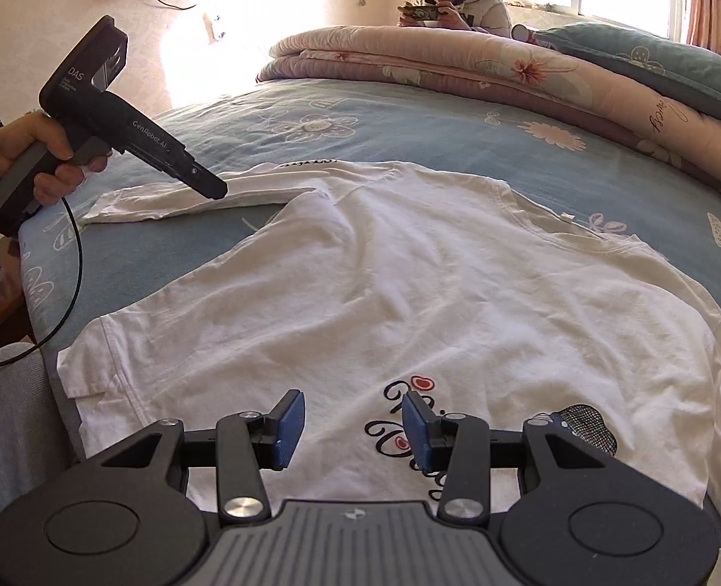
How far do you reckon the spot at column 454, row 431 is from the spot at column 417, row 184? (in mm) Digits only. 395
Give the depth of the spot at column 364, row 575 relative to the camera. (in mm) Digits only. 41
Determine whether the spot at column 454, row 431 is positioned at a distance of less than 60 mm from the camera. No
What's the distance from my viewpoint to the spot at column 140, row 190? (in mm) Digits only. 513
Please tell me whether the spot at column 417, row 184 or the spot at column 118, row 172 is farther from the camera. spot at column 118, row 172
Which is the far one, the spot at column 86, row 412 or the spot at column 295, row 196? spot at column 295, row 196
